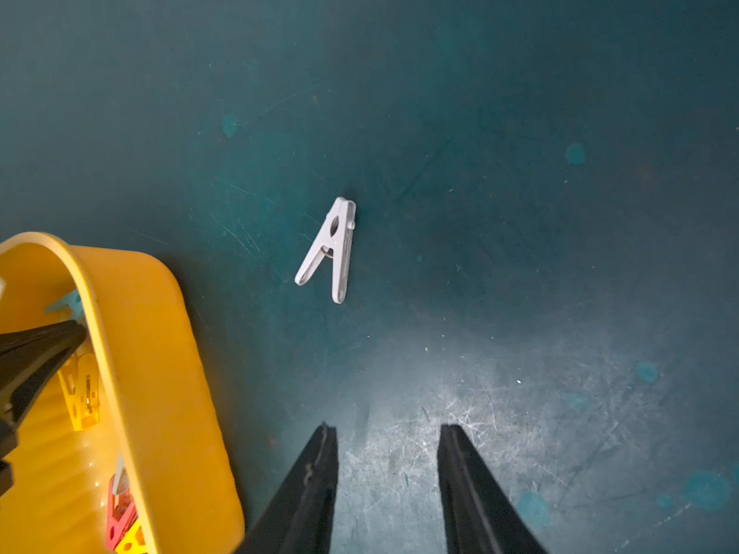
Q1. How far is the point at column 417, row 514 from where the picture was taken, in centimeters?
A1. 18.4 cm

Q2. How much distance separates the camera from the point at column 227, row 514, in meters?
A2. 0.201 m

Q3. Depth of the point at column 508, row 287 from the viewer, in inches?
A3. 6.5 in

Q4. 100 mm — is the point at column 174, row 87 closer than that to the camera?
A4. nope

